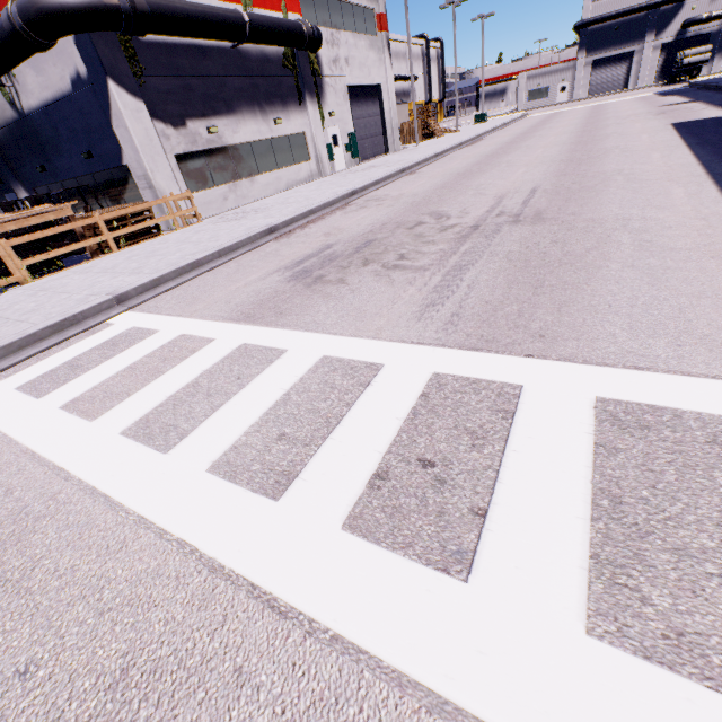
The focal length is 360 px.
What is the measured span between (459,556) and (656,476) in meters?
1.41

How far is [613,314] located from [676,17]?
239 ft

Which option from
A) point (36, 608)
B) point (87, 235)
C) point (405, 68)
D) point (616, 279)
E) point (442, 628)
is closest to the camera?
point (442, 628)

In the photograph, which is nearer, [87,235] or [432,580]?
[432,580]

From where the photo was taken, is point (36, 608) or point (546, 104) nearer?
point (36, 608)

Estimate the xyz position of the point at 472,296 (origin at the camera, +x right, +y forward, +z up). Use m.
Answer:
(1.55, 5.05, 0.91)

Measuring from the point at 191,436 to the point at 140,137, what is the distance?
1446 centimetres

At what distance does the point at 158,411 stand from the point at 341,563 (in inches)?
113

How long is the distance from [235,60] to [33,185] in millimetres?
12087

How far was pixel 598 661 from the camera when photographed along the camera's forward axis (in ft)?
5.41

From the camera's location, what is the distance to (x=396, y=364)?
395 centimetres

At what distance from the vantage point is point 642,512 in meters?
2.17

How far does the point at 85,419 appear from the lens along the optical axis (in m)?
4.15

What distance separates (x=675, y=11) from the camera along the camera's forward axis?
46969mm

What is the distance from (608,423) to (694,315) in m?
2.07

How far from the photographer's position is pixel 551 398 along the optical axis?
3.10 m

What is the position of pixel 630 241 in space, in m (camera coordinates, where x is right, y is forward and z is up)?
(4.22, 5.67, 1.87)

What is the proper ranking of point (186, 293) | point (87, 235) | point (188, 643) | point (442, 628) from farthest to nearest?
1. point (87, 235)
2. point (186, 293)
3. point (188, 643)
4. point (442, 628)

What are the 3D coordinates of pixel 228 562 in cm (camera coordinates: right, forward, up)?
(-87, 237, -132)

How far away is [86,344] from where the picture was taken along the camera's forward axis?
612cm

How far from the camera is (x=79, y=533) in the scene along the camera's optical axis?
2.79m

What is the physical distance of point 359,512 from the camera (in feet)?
8.23

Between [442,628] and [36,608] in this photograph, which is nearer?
[442,628]
